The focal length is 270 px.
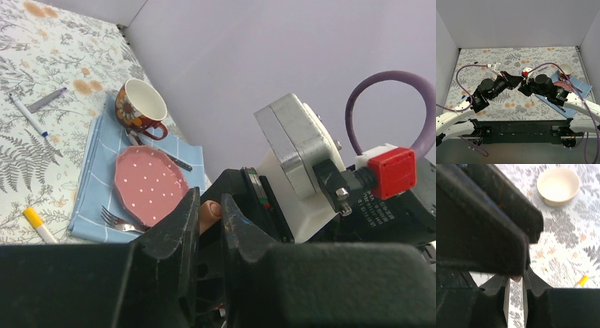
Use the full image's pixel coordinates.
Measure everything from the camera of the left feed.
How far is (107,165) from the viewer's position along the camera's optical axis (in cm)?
51.7

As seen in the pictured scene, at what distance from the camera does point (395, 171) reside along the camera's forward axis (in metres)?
0.111

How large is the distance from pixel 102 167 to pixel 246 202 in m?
0.411

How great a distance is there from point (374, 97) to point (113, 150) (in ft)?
1.882

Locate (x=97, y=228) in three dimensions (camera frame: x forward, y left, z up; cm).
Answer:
(43.6, 18.8, -10.1)

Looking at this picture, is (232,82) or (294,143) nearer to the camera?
(294,143)

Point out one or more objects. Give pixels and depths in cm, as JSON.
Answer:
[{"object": "blue napkin", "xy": [92, 185], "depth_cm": 46.4}, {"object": "yellow-ended pen", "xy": [37, 225], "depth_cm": 37.3}, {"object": "floral cloth", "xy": [41, 160], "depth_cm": 42.9}, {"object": "orange-pink pen cap", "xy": [209, 212], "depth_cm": 16.1}]

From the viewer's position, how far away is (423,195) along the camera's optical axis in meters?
0.156

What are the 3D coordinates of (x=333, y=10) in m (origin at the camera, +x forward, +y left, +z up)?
(0.587, -0.267, 0.345)

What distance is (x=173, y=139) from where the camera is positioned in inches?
28.72

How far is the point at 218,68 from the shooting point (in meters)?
0.737

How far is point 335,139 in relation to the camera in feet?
2.089

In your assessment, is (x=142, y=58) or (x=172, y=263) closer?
(x=172, y=263)

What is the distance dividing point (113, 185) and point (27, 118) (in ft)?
0.593

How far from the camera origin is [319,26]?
60.5cm

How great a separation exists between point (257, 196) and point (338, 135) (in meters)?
0.551

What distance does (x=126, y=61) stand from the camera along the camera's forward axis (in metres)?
0.745
